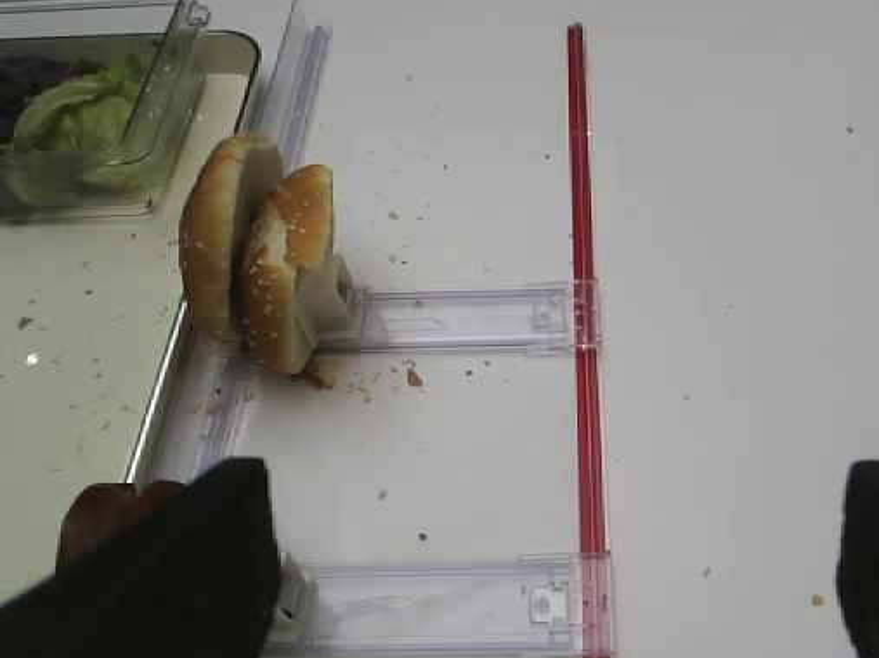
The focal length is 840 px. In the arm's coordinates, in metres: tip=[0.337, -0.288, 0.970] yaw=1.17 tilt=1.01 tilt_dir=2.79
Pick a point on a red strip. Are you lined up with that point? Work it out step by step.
Red strip: pixel (592, 477)
Where the gripper would land if it went straight down: below the image
Error right in the image ≈ -0.002 m
Error up in the image ≈ 0.105 m
Image right, in the arm's axes = (cos(yaw), sin(yaw)) = (cos(1.17), sin(1.17)) = (0.390, 0.921)
Image up, in the arm's axes = (-sin(yaw), cos(yaw)) = (-0.921, 0.390)
Move = error right × image right + error up × image up = -0.002 × (0.390, 0.921) + 0.105 × (-0.921, 0.390) = (-0.097, 0.039) m
New position = tip + move = (0.337, -0.288) + (-0.097, 0.039) = (0.240, -0.249) m
Distance to move = √((-0.097)² + 0.039²) = 0.105 m
Lined up (within 0.02 m)? 0.105 ≥ 0.02, so no
